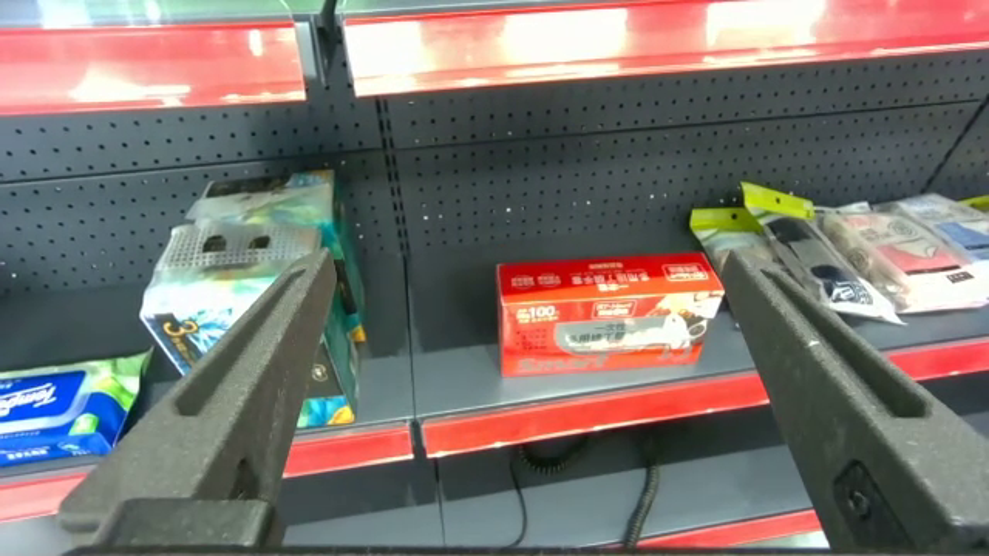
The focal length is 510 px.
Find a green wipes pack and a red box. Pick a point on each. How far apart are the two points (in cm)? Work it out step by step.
Green wipes pack: at (67, 402), depth ≈ 56.2 cm
Red box: at (612, 314), depth ≈ 54.2 cm
Gap in the image plane ≈ 60.4 cm
Depth gap = 56.2 - 54.2 = 2.0 cm
Total distance = sqrt(gap in the image plane^2 + depth gap^2) = sqrt(60.4^2 + 2.0^2) = 60.4 cm
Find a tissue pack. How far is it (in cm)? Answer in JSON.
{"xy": [224, 260], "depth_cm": 44.6}
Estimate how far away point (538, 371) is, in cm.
59.8
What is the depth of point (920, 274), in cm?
66.1
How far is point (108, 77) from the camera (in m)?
0.27
